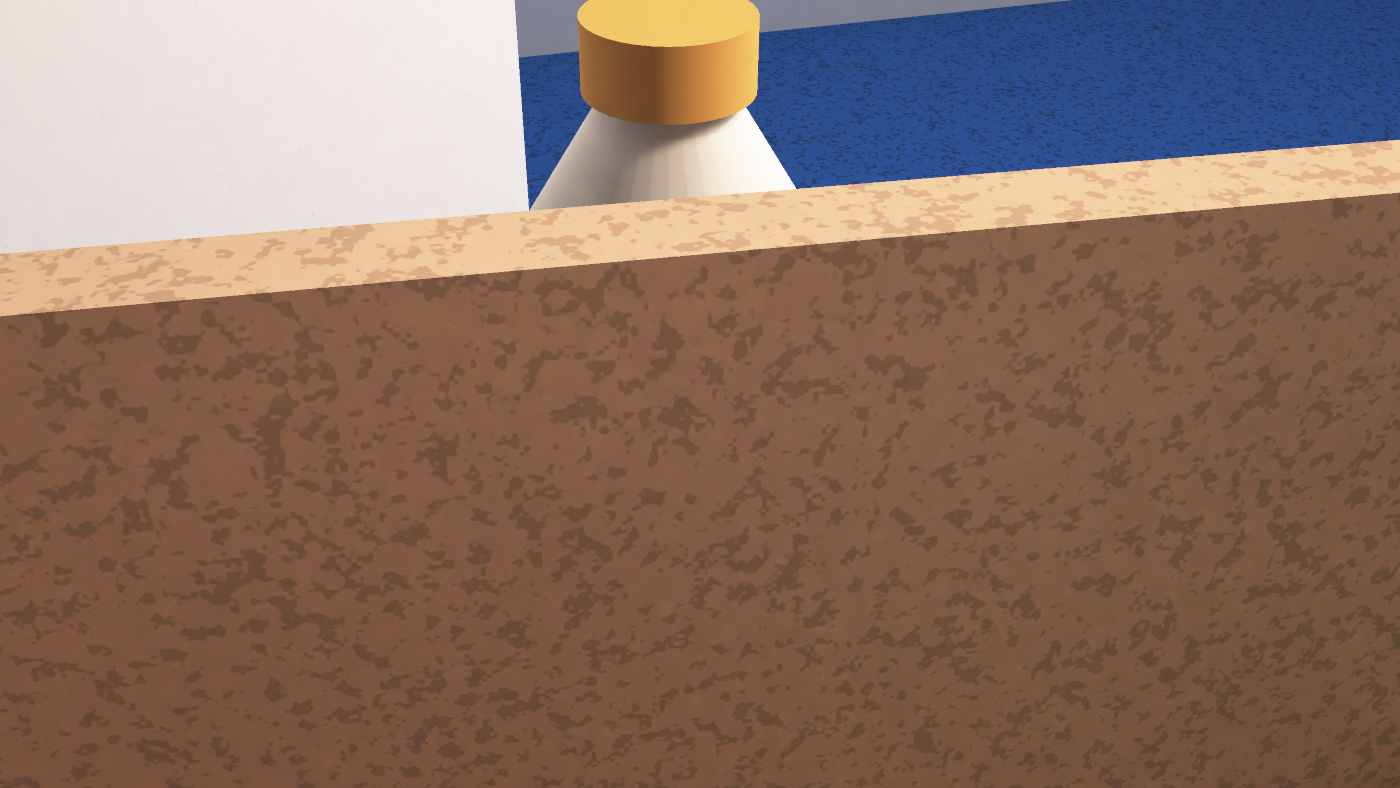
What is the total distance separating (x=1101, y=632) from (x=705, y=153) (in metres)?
0.10

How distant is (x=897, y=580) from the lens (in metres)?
0.16

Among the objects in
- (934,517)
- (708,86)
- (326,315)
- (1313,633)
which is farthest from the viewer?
(708,86)

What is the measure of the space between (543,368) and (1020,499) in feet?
0.19

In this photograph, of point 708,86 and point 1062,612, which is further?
point 708,86

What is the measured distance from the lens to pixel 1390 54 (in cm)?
272.8

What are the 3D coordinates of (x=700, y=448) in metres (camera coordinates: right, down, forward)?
(0.000, 0.006, 0.144)

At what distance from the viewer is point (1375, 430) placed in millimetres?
162

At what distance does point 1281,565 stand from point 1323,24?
10.033 feet

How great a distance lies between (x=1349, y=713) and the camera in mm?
193

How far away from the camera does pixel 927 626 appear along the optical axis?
0.545ft

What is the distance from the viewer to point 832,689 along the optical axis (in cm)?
16.9

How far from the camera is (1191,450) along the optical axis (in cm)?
15.8

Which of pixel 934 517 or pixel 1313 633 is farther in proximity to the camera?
pixel 1313 633

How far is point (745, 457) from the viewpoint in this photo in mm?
146

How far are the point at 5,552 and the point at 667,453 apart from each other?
65mm

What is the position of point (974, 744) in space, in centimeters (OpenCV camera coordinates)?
(3.6, 4.6, 18.0)

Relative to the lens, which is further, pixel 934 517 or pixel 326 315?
pixel 934 517

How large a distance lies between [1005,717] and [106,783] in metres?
0.11

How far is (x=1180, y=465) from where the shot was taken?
159 millimetres

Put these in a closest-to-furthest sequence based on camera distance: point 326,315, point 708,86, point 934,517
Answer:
point 326,315 → point 934,517 → point 708,86

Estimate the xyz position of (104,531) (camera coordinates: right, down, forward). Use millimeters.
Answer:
(-58, 13, 136)
